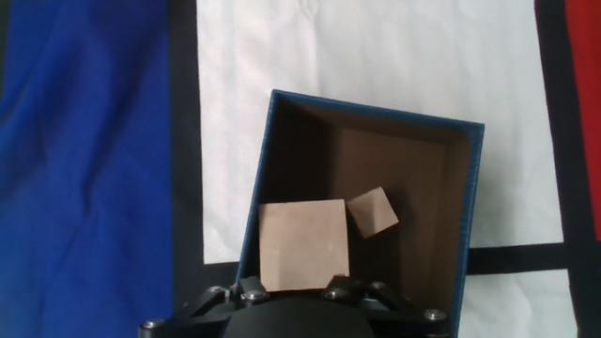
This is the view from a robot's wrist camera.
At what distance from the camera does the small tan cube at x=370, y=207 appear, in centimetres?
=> 32 cm
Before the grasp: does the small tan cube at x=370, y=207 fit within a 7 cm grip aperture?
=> yes
